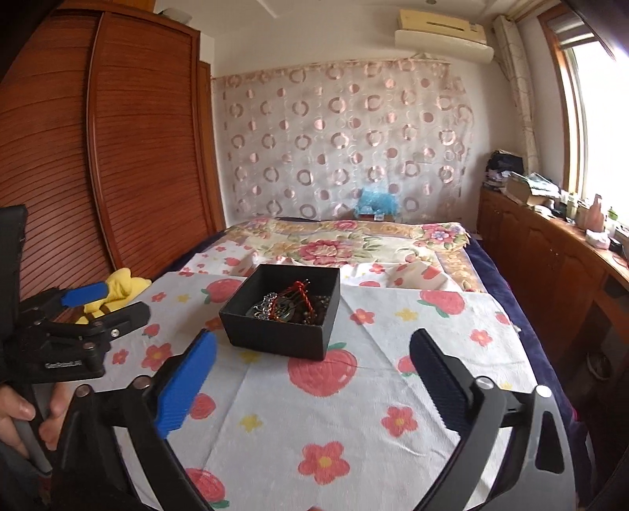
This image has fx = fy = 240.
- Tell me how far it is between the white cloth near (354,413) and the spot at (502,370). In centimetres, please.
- About 19.0 centimetres
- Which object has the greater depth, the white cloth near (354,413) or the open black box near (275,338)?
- The open black box
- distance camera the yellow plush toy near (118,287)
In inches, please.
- About 21.0 inches
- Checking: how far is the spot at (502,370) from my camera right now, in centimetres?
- About 20.6 centimetres
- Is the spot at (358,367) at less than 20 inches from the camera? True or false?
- True
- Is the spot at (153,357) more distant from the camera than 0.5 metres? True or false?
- False
